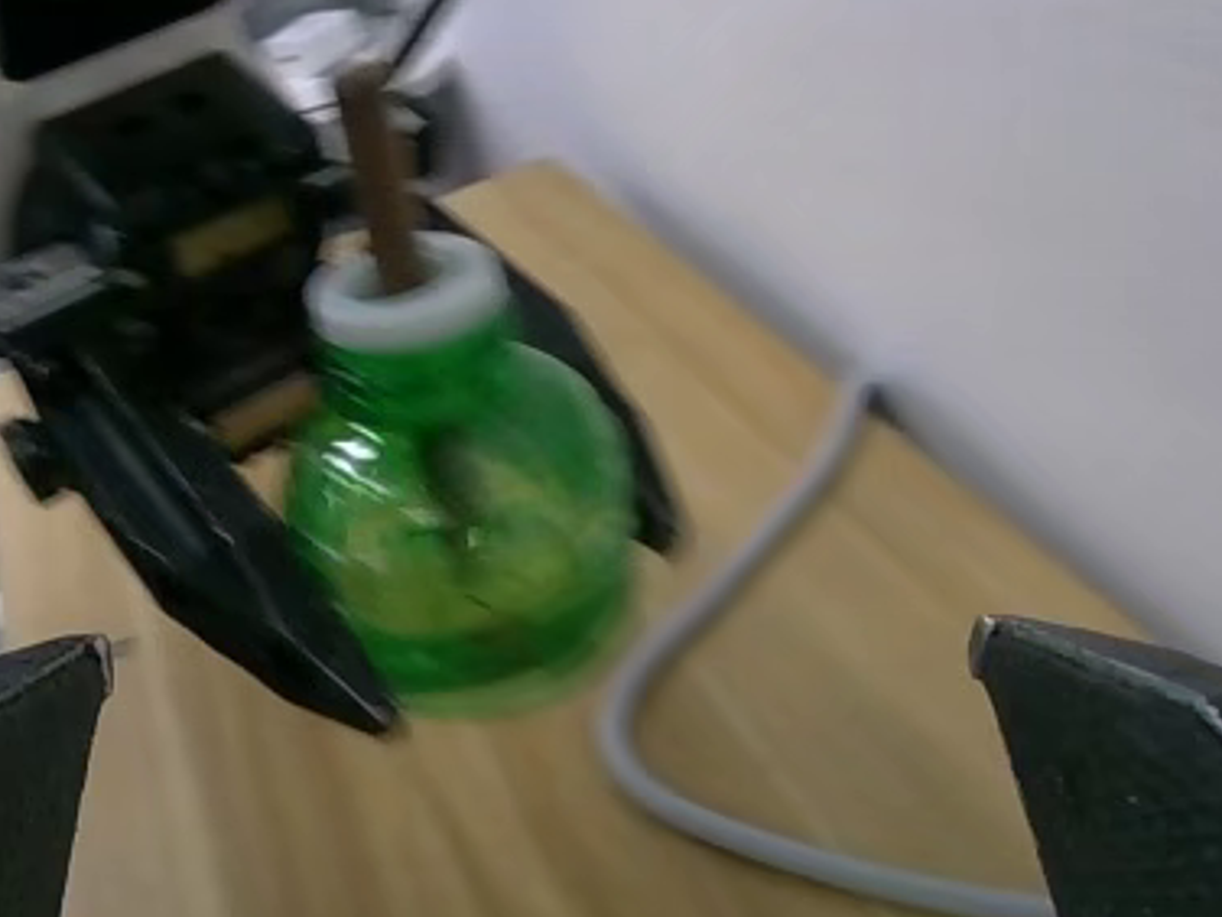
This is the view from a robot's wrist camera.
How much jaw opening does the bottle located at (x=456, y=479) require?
4.2 cm
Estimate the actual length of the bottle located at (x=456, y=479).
6.3 cm
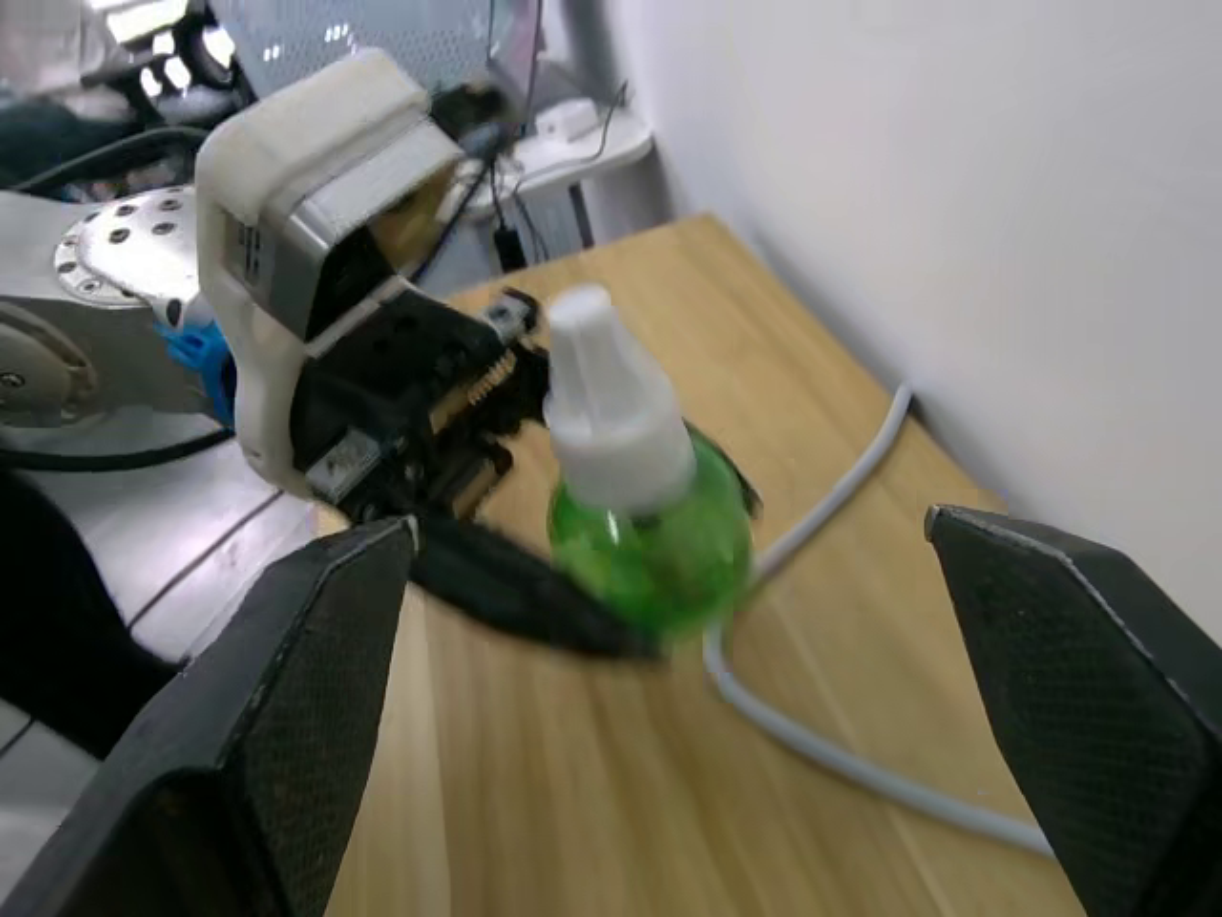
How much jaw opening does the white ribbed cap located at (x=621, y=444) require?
2.8 cm
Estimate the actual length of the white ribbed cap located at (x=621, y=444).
5.0 cm
